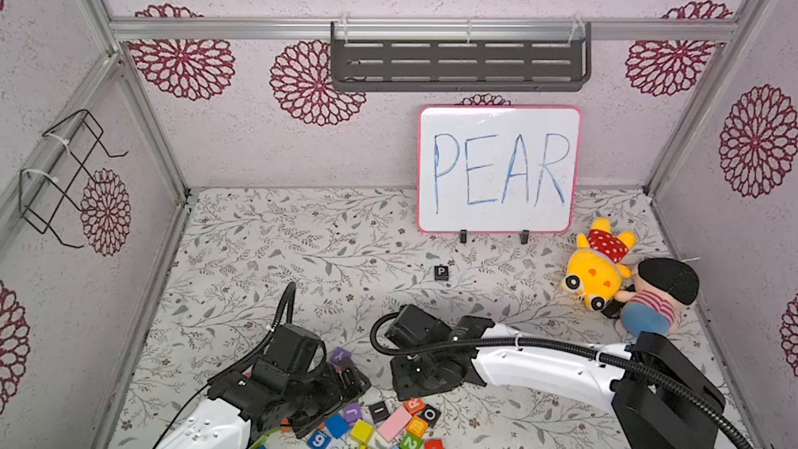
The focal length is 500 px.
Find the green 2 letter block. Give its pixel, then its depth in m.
(411, 443), 0.839 m
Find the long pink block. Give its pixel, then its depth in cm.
(400, 418), 87.5 cm
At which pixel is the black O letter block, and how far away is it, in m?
(431, 415), 0.872 m
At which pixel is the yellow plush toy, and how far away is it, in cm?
(597, 270), 99.7 cm
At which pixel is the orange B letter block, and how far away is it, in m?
(416, 425), 0.854 m
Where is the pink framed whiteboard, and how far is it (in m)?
(487, 164), 1.083 m
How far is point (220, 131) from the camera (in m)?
1.146
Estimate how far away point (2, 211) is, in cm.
69.4
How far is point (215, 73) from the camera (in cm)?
103.7
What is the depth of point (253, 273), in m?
1.083
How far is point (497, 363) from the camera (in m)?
0.587
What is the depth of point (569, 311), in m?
1.021
